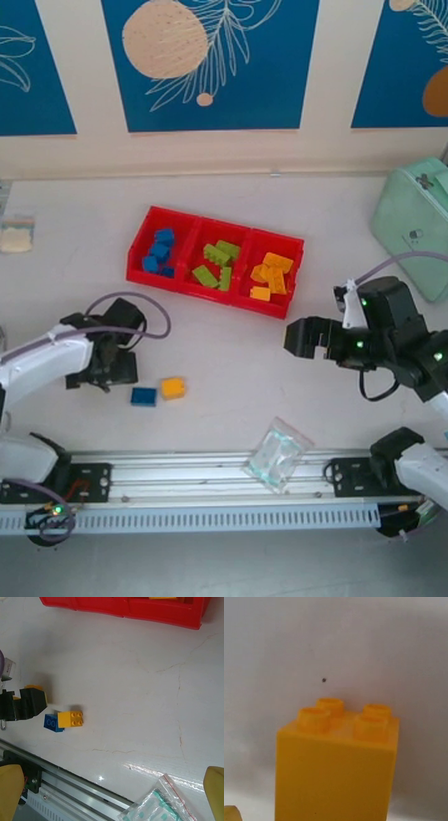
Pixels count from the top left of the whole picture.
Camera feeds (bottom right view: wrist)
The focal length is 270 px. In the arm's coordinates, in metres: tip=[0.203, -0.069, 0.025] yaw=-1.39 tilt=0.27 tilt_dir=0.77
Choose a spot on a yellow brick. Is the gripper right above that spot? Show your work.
Yellow brick: pixel (334, 792)
Where the gripper would land: (356, 819)
Gap right in the picture ≈ -0.003 m
Gap up in the picture ≈ 0.021 m
Picture right, in the arm's axes = (cos(yaw), sin(yaw)) = (cos(-1.39), sin(-1.39)) = (0.180, -0.984)
Picture up, in the arm's axes = (-sin(yaw), cos(yaw)) = (0.984, 0.180)
Move = gap right × picture right + gap up × picture up = -0.003 × (0.180, -0.984) + 0.021 × (0.984, 0.180) = (0.020, 0.007) m
New position = tip + move = (0.203, -0.069) + (0.020, 0.007) = (0.223, -0.062) m
Length of the move = √(0.020² + 0.007²) = 0.021 m
Lined up (within 0.02 m)? 0.021 ≥ 0.02, so no
